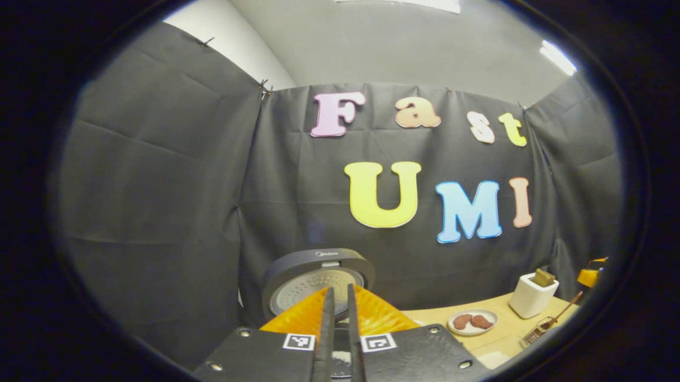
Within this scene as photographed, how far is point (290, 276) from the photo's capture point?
276mm

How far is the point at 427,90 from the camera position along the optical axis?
94.0 centimetres

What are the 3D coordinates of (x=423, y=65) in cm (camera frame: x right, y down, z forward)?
(106.1, -183.0, 172.6)

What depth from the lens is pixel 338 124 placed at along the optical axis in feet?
3.28

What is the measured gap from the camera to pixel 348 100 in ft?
3.41

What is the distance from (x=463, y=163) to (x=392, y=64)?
2.00 meters

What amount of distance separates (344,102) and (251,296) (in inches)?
53.49

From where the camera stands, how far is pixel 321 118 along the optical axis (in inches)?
40.27

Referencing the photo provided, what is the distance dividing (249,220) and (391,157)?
79.3 centimetres

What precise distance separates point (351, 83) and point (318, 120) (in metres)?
0.43

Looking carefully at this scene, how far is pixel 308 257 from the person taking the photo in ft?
0.95

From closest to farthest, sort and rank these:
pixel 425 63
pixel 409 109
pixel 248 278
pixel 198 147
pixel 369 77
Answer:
1. pixel 198 147
2. pixel 248 278
3. pixel 409 109
4. pixel 425 63
5. pixel 369 77

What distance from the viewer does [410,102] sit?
93.7cm

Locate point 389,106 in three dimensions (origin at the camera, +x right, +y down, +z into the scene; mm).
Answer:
(289, -558, 977)

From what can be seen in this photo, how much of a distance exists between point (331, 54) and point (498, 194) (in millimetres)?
2507

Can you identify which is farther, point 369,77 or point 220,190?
point 369,77

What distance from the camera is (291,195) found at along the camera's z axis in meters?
0.90

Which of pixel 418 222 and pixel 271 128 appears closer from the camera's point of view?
pixel 418 222

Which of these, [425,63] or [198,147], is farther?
[425,63]

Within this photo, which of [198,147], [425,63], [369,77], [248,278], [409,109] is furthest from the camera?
[369,77]

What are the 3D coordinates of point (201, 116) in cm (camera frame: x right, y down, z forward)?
(-68.8, -42.3, 68.4)

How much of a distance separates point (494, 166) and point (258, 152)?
1.32 meters

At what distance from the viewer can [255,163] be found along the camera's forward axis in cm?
96.4
